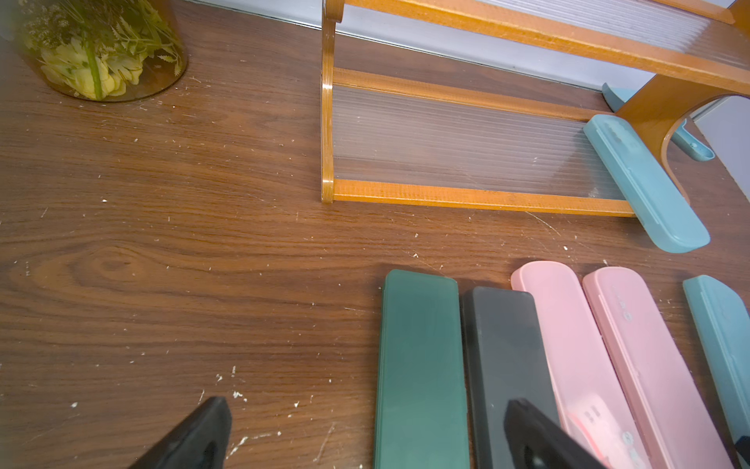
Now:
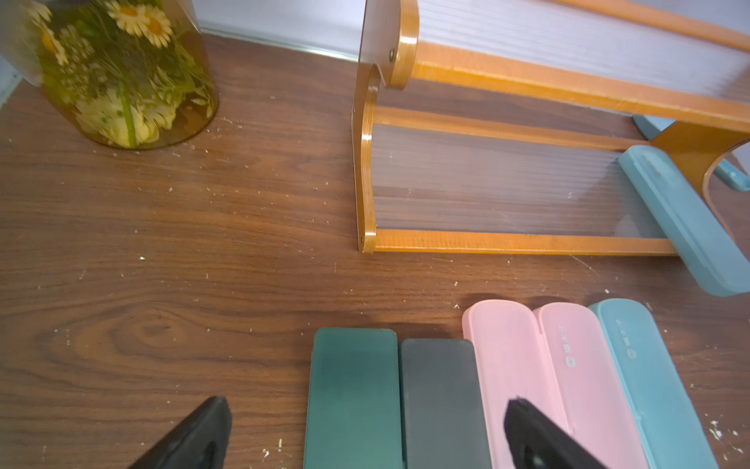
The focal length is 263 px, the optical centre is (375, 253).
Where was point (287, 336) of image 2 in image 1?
[246, 275]
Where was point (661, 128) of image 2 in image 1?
[625, 99]
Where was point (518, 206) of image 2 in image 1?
[482, 167]
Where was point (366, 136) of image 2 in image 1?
[326, 86]
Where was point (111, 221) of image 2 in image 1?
[75, 166]
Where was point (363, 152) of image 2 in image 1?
[323, 101]
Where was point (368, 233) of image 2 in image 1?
[325, 181]
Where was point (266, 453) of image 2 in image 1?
[220, 377]
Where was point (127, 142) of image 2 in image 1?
[93, 94]
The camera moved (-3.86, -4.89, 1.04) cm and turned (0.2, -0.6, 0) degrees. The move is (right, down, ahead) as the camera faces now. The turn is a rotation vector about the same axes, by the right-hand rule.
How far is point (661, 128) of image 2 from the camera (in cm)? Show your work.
Same point in image 1: (625, 99)
Lens distortion: small, but non-square pixels can throw off triangulation
Depth ≈ 45.8 cm
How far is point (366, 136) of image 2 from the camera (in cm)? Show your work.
Same point in image 1: (326, 86)
Lens distortion: small, but non-square pixels can throw off triangulation
Depth ≈ 26.8 cm
